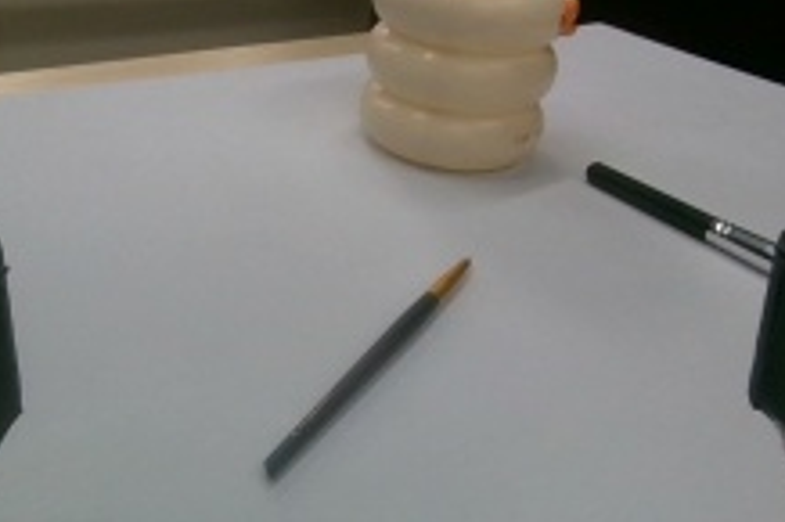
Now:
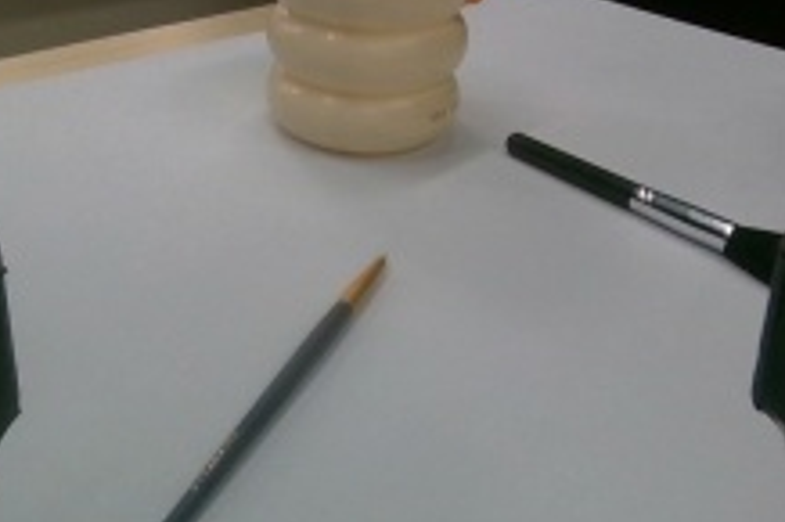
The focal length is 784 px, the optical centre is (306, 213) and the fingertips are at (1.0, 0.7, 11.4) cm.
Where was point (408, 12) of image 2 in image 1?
[504, 38]
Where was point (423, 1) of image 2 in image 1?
[518, 29]
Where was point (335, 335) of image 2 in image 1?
[421, 323]
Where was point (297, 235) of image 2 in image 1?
[385, 235]
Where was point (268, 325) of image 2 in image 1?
[357, 310]
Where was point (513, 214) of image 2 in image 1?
[591, 234]
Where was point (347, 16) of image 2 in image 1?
[446, 36]
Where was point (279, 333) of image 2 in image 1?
[368, 317]
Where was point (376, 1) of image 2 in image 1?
[475, 25]
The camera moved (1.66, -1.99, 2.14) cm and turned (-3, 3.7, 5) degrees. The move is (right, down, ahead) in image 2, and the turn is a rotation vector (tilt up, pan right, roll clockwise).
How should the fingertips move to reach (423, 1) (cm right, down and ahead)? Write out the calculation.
In image 1: (518, 29)
Lens distortion: small
Corrected for the turn = (518, 29) rotated by (3, -3.7, -5) degrees = (449, -28)
Disparity in y = -28 − 1 = -29 px
Pixels from centre = -28 − 213 = -241 px
Depth = (focal length × move down − pixels from centre × move ahead) ÷ disparity = (784 × (-1.99) − (-241) × 2.14) ÷ (-29) = (-1560.16 − (-515.74)) ÷ (-29) = -1044.42 ÷ (-29) = 36.0 cm
Right of the camera = (x − centre x) × depth ÷ focal length = (423 − 306) × 36.0 ÷ 784 = 5.4 cm
Down from the camera = (y − centre y) × depth ÷ focal length = (1 − 213) × 36.0 ÷ 784 = -9.7 cm
Offset = (right, down, depth) − fingertips = (5.4, -9.7, 36.0) − (1.0, 0.7, 11.4) = (4.4, -10.4, 24.6) cm
Between the fingers? no
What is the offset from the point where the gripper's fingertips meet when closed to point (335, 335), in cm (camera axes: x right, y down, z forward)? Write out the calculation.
In image 1: (421, 323)
Lens distortion: small
Corrected for the turn = (421, 323) rotated by (3, -3.7, -5) degrees = (376, 273)
Disparity in y = 273 − 335 = -62 px
Pixels from centre = 273 − 213 = 60 px
Depth = (focal length × move down − pixels from centre × move ahead) ÷ disparity = (784 × (-1.99) − 60 × 2.14) ÷ (-62) = (-1560.16 − 128.4) ÷ (-62) = -1688.56 ÷ (-62) = 27.2 cm
Right of the camera = (x − centre x) × depth ÷ focal length = (335 − 306) × 27.2 ÷ 784 = 1.0 cm
Down from the camera = (y − centre y) × depth ÷ focal length = (335 − 213) × 27.2 ÷ 784 = 4.2 cm
Offset = (right, down, depth) − fingertips = (1.0, 4.2, 27.2) − (1.0, 0.7, 11.4) = (0.0, 3.5, 15.8) cm
Between the fingers? no
